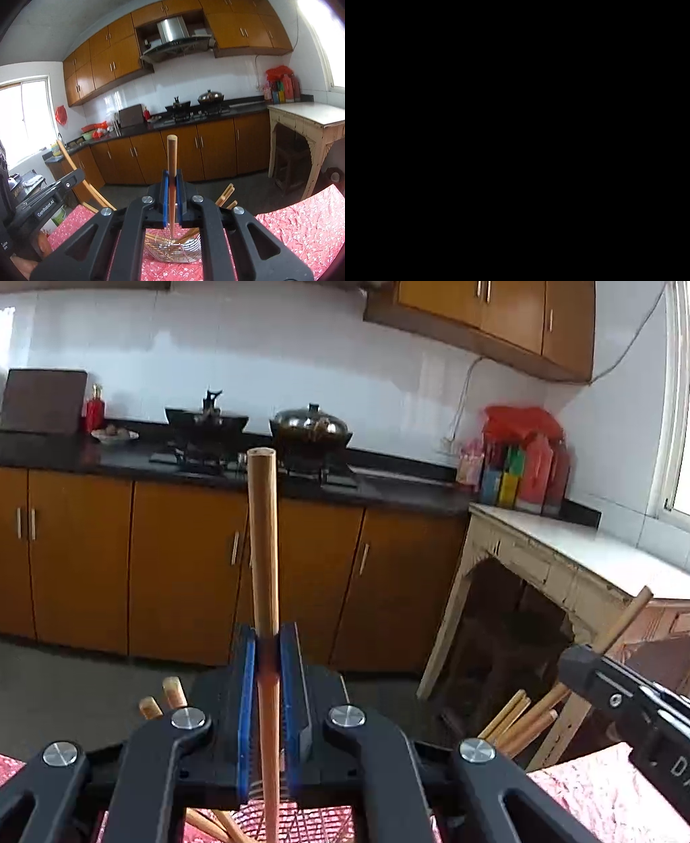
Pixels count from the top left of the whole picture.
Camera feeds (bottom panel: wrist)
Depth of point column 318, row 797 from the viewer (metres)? 0.069
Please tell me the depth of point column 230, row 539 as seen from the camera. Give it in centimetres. 128.0
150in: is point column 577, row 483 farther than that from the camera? no
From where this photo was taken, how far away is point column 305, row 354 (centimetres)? 163.7
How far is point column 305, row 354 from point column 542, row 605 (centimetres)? 145.2
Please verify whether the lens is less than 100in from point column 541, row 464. yes
